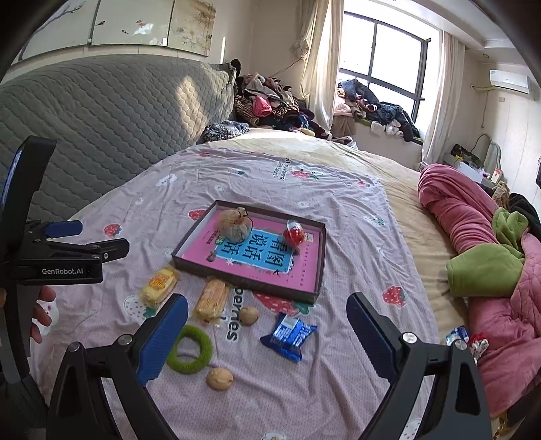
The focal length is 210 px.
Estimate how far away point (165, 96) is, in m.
0.803
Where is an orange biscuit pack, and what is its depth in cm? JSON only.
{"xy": [211, 298], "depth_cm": 33.2}
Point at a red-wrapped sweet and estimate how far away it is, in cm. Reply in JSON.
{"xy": [294, 234], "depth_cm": 45.2}
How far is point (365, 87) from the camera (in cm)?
225.2
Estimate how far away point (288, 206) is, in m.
0.609
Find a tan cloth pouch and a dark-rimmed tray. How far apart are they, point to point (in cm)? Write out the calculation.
Tan cloth pouch: at (234, 225), depth: about 48.6 cm
Dark-rimmed tray: at (319, 271), depth: about 42.2 cm
Offset across the image: about 21.0 cm
Depth offset = 48.6 - 42.2 = 6.4 cm
Total distance = sqrt(offset across the image^2 + depth offset^2) = sqrt(21.0^2 + 6.4^2) = 22.0 cm
